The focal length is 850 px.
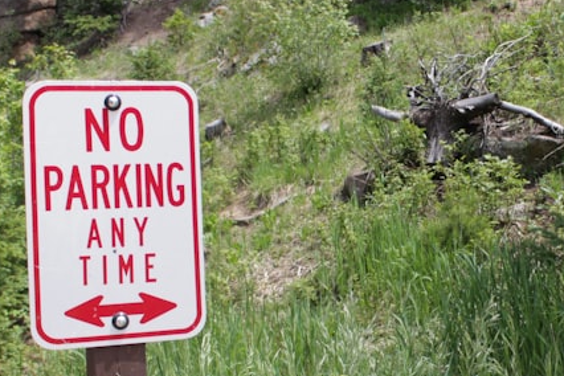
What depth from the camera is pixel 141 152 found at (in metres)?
2.42

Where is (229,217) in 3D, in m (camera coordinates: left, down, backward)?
(0.58, 0.34, -10.00)

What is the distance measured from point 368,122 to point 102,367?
8053 mm

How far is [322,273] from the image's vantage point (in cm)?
678

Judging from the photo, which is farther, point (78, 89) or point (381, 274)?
point (381, 274)

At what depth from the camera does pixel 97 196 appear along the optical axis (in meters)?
2.35

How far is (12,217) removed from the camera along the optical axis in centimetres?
746

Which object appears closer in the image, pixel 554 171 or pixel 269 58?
pixel 554 171

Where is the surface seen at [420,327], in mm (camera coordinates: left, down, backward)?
(-828, 837, -5057)

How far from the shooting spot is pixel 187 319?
95.3 inches

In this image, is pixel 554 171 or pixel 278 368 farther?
pixel 554 171

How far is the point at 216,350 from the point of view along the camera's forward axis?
14.5 ft

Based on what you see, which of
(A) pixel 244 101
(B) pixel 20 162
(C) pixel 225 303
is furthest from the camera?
(A) pixel 244 101

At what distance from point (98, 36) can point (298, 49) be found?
49.7 feet

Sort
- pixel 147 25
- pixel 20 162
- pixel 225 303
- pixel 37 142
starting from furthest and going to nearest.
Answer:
pixel 147 25 → pixel 20 162 → pixel 225 303 → pixel 37 142

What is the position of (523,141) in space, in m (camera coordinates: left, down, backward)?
(-2.23, -0.44, -7.68)

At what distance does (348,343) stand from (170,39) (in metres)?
17.3

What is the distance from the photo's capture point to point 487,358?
4.49 meters

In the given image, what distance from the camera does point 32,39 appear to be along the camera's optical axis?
98.1 ft

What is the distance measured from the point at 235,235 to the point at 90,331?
23.2 feet

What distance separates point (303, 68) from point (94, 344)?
11.1 m

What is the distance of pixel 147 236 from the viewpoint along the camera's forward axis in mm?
2397

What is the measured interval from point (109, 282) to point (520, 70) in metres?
7.83
